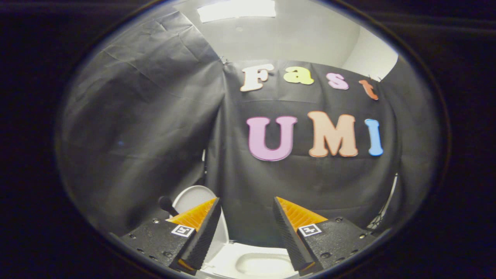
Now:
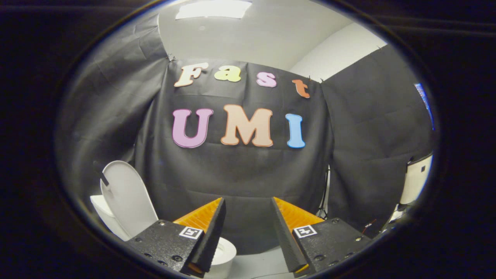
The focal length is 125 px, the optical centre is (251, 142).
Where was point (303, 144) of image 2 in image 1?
[381, 151]
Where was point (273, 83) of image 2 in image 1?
[345, 85]
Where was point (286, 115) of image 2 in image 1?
[366, 121]
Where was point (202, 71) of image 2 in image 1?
[268, 73]
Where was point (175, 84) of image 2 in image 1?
[241, 89]
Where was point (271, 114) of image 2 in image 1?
[354, 120]
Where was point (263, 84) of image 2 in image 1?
[336, 86]
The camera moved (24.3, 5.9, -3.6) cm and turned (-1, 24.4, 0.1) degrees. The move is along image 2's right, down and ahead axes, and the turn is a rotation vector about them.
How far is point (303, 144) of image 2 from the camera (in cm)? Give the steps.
In image 1: (381, 151)
Lens distortion: too large to triangulate
Depth ~ 82.9 cm
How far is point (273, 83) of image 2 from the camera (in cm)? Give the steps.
In image 1: (345, 85)
Lens distortion: too large to triangulate
Depth ~ 100.3 cm
